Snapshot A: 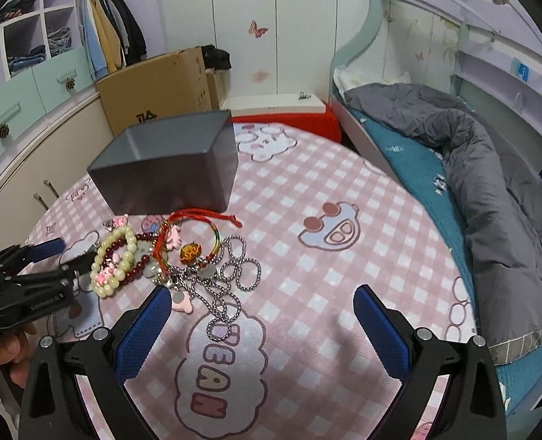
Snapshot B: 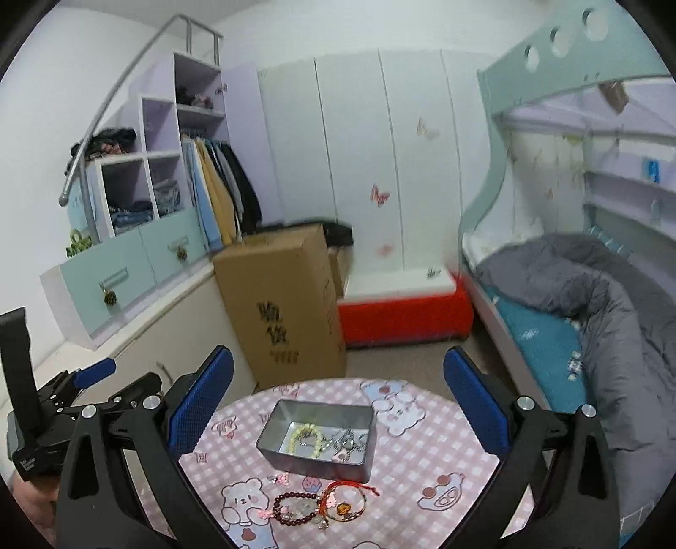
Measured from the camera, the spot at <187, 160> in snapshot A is 17 cm away.
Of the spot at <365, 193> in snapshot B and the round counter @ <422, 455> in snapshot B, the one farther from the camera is the spot at <365, 193> in snapshot B.
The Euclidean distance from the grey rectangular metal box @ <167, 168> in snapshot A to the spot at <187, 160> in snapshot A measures 2 cm.
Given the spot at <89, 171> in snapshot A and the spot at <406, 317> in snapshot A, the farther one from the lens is the spot at <89, 171> in snapshot A.
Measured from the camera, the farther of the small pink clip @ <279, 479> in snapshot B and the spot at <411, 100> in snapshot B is the spot at <411, 100> in snapshot B.
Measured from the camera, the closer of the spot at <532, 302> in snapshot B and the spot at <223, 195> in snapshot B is the spot at <532, 302> in snapshot B.
